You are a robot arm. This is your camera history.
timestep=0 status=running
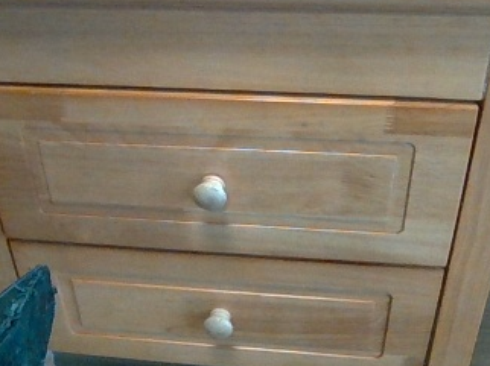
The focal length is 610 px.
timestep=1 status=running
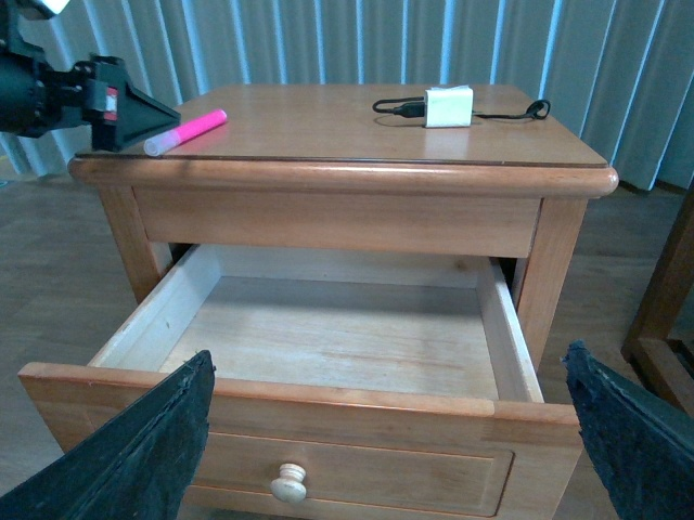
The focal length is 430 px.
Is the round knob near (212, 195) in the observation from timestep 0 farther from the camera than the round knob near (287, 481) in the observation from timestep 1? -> yes
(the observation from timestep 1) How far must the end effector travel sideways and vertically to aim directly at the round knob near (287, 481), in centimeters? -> 4.9 centimeters left, then 20.6 centimeters down
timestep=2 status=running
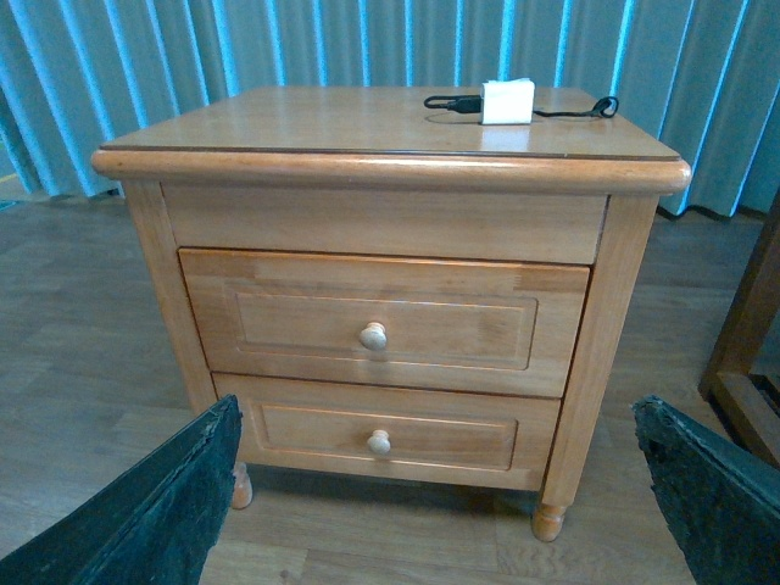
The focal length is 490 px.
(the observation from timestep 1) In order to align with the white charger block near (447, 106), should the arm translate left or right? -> right
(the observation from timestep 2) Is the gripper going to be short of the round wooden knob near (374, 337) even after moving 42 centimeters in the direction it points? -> no
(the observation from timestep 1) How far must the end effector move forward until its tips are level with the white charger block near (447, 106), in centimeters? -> 39.9 centimeters
